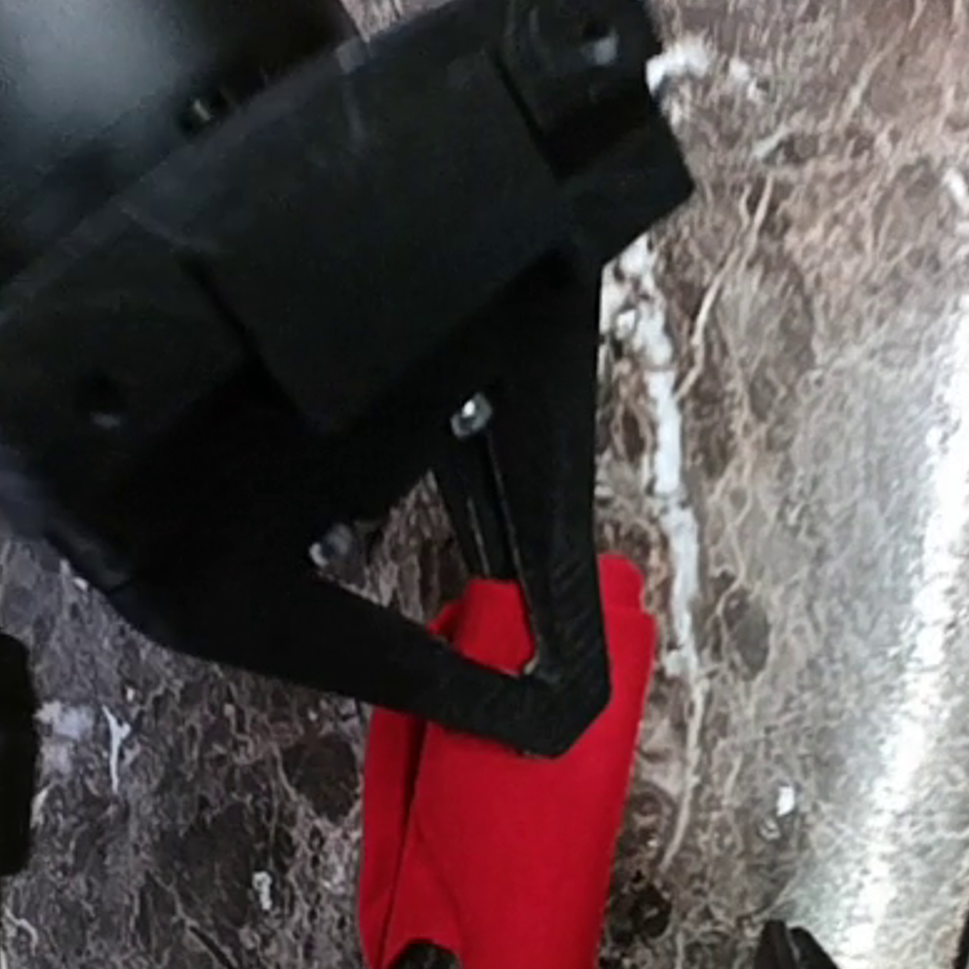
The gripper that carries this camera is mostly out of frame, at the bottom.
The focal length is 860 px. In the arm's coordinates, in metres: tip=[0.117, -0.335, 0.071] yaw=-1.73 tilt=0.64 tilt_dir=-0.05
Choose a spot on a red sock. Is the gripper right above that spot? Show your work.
Red sock: at (490, 840)
Going straight down, the gripper lands at: (630, 870)
Error right in the picture ~ -0.021 m
Error up in the picture ~ 0.011 m
Picture right, in the arm's axes = (cos(yaw), sin(yaw)) = (cos(-1.73), sin(-1.73)) = (-0.159, -0.987)
Picture up, in the arm's axes = (-sin(yaw), cos(yaw)) = (0.987, -0.159)
Move = error right * picture right + error up * picture up = -0.021 * (-0.159, -0.987) + 0.011 * (0.987, -0.159) = (0.014, 0.019) m
Target = tip + move = (0.117, -0.335) + (0.014, 0.019) = (0.131, -0.316) m
Distance to move = sqrt(0.014**2 + 0.019**2) = 0.024 m
Lined up (within 0.02 m)? 0.024 >= 0.02, so no
